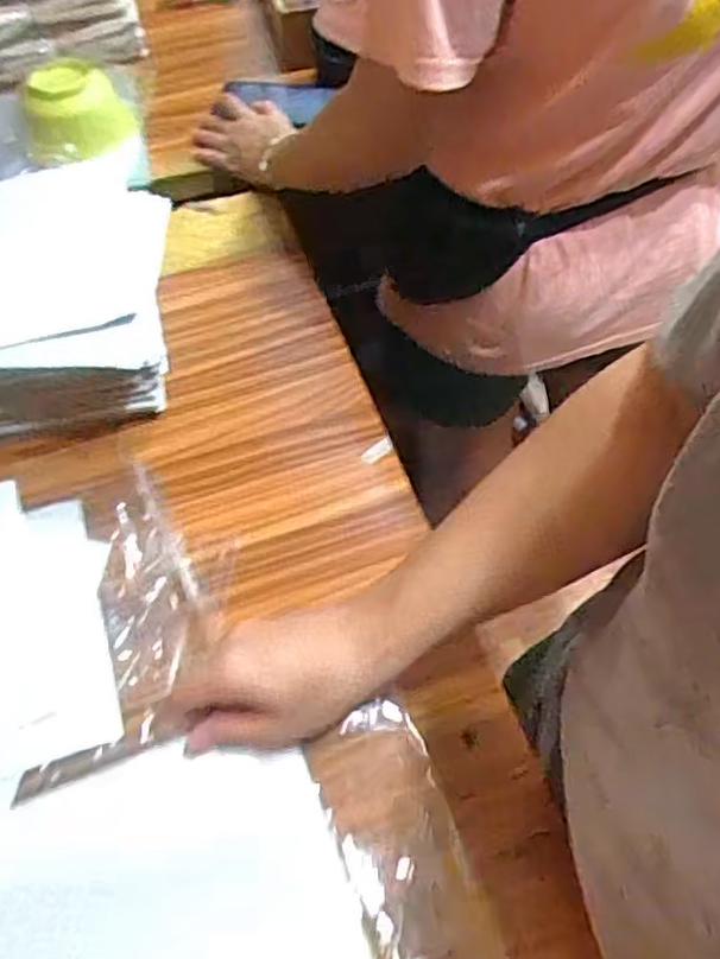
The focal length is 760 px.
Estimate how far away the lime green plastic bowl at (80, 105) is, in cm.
84.9
